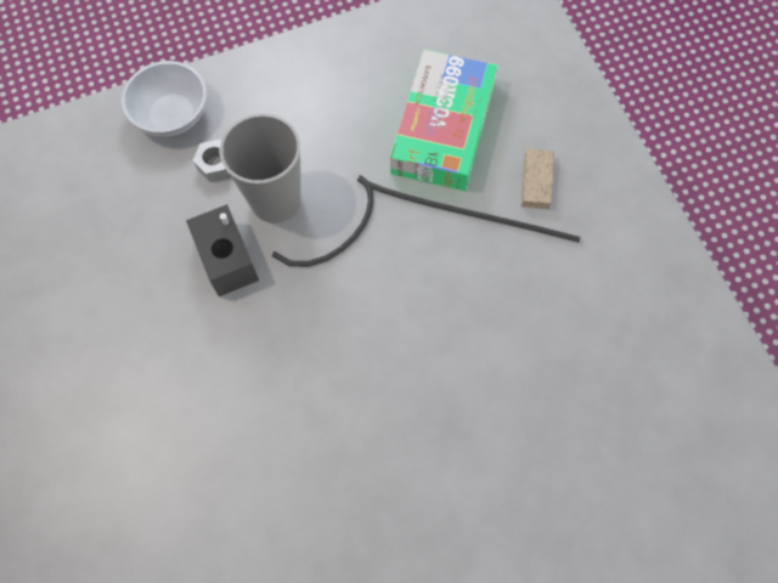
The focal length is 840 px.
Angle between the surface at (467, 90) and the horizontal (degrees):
0
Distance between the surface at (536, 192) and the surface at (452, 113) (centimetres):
12.6
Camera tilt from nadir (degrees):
22
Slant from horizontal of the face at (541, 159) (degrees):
0
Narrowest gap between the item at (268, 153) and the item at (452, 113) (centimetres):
9.7
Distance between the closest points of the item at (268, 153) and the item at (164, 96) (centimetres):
9.0
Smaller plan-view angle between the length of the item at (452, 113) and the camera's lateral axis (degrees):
75
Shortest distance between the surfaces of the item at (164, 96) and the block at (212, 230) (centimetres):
11.5
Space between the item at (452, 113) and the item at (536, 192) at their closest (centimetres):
5.3
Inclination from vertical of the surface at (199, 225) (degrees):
90
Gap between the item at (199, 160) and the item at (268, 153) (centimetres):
3.0
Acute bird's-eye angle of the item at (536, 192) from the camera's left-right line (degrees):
83
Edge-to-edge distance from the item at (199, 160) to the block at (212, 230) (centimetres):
5.7
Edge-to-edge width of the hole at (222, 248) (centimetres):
2.3
